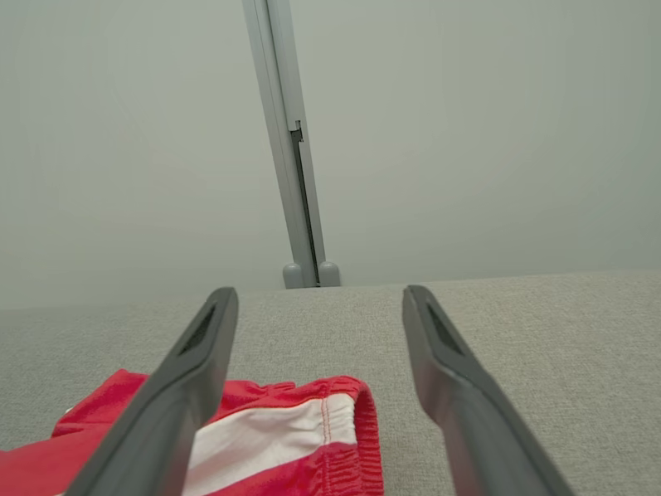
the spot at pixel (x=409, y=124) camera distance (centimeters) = 64.6
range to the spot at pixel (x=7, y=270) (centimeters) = 83.8
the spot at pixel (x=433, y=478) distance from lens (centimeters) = 21.2
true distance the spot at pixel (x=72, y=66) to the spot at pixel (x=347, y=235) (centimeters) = 53.4
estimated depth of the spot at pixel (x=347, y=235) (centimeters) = 73.4
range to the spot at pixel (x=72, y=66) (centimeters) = 65.3
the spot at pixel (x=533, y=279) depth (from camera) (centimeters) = 40.8
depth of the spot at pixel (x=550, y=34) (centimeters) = 57.9
